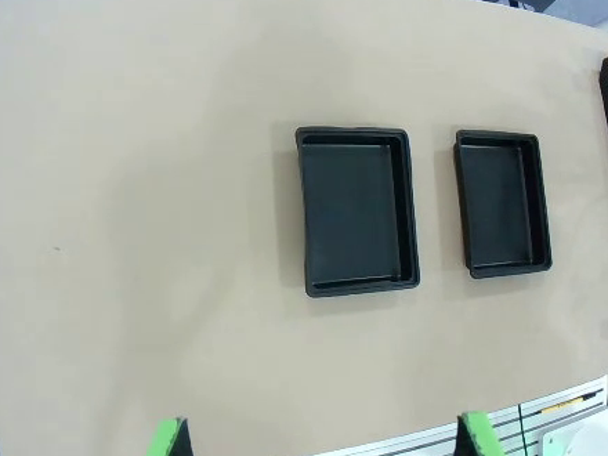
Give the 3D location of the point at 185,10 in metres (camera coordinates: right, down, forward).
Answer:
(-0.144, -0.267, 0.557)

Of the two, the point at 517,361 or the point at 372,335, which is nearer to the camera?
the point at 372,335

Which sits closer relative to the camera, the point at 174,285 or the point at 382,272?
the point at 174,285

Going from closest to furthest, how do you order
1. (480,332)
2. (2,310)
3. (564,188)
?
(2,310)
(480,332)
(564,188)

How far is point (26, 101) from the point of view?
503 millimetres

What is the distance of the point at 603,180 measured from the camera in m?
0.704

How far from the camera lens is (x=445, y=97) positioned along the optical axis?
637mm

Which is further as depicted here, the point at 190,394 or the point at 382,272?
the point at 382,272

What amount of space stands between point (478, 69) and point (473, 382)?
0.435 meters

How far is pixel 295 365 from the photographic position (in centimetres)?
55.9

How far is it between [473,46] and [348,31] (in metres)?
0.190

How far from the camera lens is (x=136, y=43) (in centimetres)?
54.0

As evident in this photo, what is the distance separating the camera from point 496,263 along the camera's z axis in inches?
24.99

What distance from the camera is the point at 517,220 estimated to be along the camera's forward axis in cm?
65.1

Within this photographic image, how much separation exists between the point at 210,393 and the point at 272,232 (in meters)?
0.195

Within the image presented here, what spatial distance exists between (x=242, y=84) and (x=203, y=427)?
398 millimetres

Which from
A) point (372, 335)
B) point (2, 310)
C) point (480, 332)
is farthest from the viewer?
point (480, 332)

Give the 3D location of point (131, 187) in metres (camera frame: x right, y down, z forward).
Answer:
(-0.190, -0.047, 0.529)

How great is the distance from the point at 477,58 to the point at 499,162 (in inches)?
6.05

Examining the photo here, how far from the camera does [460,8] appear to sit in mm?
657

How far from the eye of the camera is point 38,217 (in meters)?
0.499

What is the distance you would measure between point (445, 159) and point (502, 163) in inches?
3.67

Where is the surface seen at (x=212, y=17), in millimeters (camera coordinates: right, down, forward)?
(-113, -258, 565)
